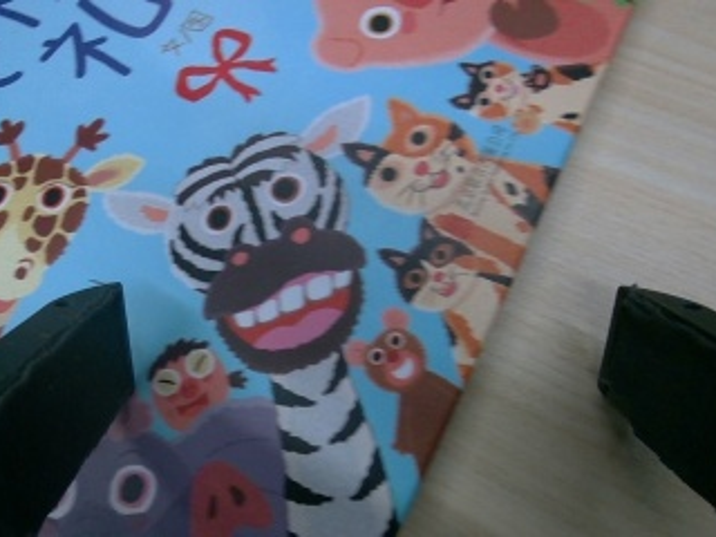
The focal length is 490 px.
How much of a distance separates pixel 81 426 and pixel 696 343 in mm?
87

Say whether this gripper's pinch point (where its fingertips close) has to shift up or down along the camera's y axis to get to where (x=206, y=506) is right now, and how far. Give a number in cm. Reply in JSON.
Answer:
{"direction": "down", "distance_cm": 4.2}

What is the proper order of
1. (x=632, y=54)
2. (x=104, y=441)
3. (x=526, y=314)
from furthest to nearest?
(x=632, y=54) → (x=526, y=314) → (x=104, y=441)

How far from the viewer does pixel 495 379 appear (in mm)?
104

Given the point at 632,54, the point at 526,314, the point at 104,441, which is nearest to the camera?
the point at 104,441

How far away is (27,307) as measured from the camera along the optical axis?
0.096 m

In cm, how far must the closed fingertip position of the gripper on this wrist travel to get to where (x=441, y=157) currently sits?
3.7

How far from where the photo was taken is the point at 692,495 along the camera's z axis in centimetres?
9.2

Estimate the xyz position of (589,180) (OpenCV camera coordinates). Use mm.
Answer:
(54, -21, 118)

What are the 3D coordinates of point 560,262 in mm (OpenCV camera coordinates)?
(45, -1, 111)

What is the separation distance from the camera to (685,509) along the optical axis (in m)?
0.093

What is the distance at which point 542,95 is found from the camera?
11.8 cm

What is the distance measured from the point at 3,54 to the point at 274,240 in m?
0.097

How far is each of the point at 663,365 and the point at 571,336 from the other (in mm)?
32

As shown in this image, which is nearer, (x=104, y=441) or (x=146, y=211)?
(x=104, y=441)

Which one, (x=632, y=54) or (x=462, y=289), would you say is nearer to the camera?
(x=462, y=289)

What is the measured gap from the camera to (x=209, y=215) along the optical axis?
0.111 meters

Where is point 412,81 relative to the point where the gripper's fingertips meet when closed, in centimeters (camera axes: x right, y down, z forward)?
(1.3, -5.2, 0.6)

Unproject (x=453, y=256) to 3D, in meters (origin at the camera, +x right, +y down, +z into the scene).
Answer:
(0.020, -0.003, 0.105)

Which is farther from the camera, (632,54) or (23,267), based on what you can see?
(632,54)

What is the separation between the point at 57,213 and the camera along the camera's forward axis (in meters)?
0.110

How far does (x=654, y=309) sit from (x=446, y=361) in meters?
0.039

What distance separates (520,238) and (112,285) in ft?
0.272

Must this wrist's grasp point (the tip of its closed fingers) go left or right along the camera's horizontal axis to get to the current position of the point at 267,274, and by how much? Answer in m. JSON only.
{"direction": "left", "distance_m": 0.019}

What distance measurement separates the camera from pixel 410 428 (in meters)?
0.099

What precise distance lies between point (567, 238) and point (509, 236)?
0.048 feet

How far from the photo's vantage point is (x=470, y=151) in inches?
4.47
